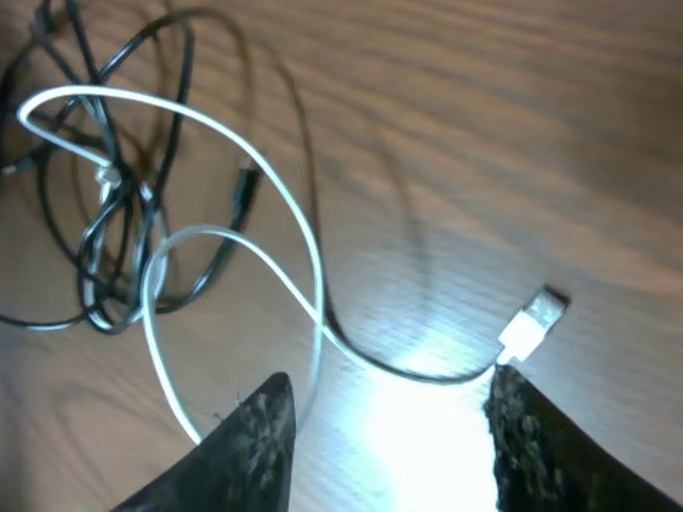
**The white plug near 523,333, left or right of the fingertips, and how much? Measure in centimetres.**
right by 5.8 centimeters

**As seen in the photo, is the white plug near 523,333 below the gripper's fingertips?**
no

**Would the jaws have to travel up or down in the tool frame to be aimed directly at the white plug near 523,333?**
down

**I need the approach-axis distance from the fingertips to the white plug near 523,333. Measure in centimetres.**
roughly 8.8 centimeters

